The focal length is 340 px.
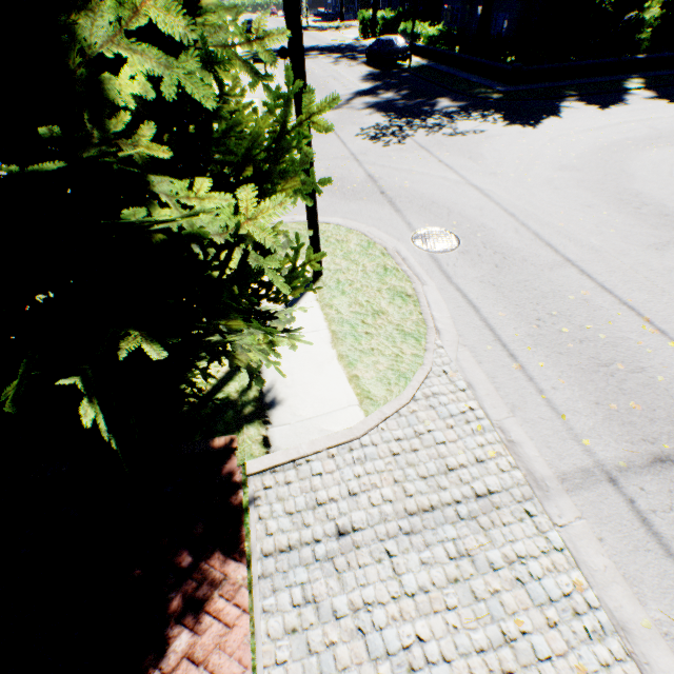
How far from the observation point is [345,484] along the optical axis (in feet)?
13.6

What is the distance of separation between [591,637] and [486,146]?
13.9 meters

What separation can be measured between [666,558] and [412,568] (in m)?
2.64

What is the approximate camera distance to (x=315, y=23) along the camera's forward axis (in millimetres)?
61844

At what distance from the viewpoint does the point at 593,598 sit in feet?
10.8

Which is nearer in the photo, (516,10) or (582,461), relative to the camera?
(582,461)

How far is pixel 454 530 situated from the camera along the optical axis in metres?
3.75

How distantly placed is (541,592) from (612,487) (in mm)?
1598

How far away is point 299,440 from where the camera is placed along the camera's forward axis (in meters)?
4.53

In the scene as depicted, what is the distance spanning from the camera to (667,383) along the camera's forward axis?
16.4 feet

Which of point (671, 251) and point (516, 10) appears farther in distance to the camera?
point (516, 10)

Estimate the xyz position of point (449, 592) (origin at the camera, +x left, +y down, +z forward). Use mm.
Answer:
(-1117, 2544, 3357)

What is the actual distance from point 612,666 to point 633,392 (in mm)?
3435

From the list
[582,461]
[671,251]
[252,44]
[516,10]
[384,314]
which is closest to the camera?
[252,44]

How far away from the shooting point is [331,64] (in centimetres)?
2766

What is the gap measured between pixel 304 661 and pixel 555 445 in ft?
12.3

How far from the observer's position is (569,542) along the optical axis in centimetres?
363

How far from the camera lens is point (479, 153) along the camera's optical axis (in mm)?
12039

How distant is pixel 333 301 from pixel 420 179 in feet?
21.4

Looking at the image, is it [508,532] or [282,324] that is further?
[282,324]

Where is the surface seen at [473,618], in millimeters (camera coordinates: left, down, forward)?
(-1300, 2686, 3213)

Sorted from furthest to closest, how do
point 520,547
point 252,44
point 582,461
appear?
point 582,461 → point 520,547 → point 252,44

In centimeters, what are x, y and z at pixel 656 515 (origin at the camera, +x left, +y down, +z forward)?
(-359, 200, 378)
